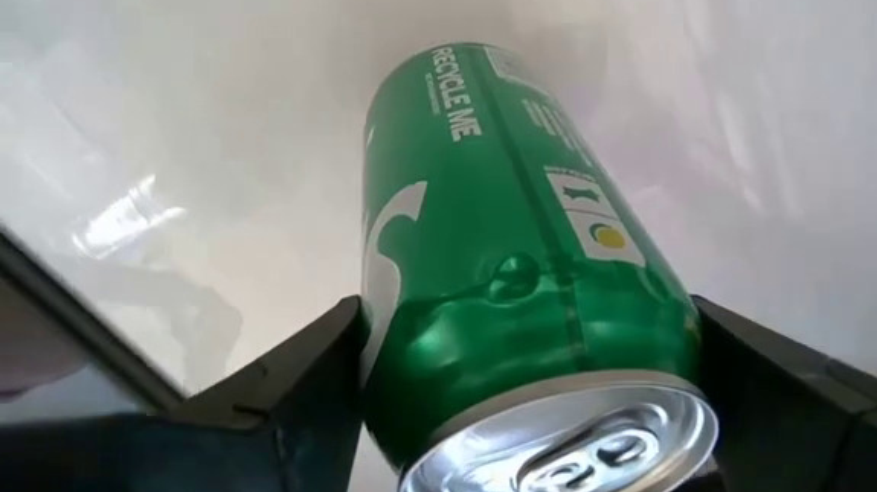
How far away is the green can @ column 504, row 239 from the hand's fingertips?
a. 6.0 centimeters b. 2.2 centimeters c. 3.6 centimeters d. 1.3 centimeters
c
